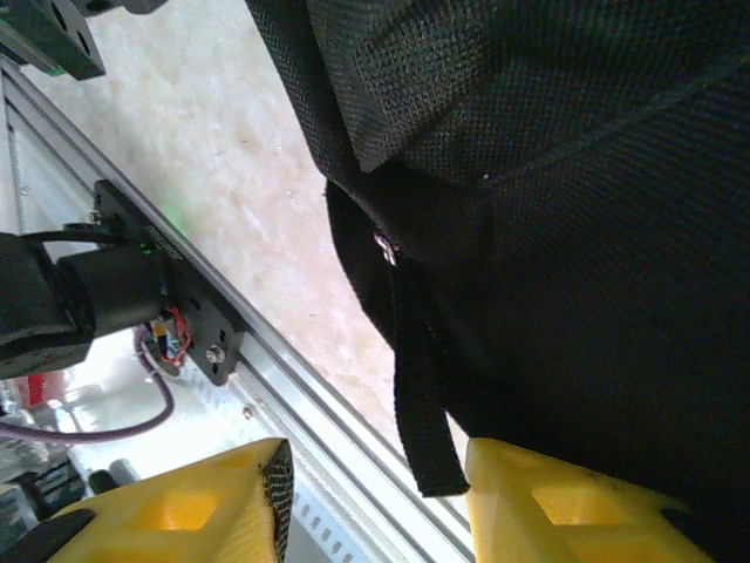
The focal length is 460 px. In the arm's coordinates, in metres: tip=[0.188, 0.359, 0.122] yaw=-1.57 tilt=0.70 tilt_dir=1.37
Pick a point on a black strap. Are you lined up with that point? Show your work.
Black strap: at (436, 469)
Going straight down, the gripper lands at: (409, 435)
Gap right in the image ≈ 0.008 m
Gap up in the image ≈ -0.005 m
Image right, in the arm's axes = (cos(yaw), sin(yaw)) = (cos(-1.57), sin(-1.57)) = (0.001, -1.000)
Image up, in the arm's axes = (-sin(yaw), cos(yaw)) = (1.000, 0.001)
Move = gap right * image right + gap up * image up = 0.008 * (0.001, -1.000) + (-0.005) * (1.000, 0.001) = (-0.005, -0.008) m
Target = tip + move = (0.188, 0.359) + (-0.005, -0.008) = (0.183, 0.351) m
Distance to move = sqrt((-0.005)^2 + (-0.008)^2) = 0.009 m
Lined up (within 0.02 m)? 0.009 < 0.02, so yes
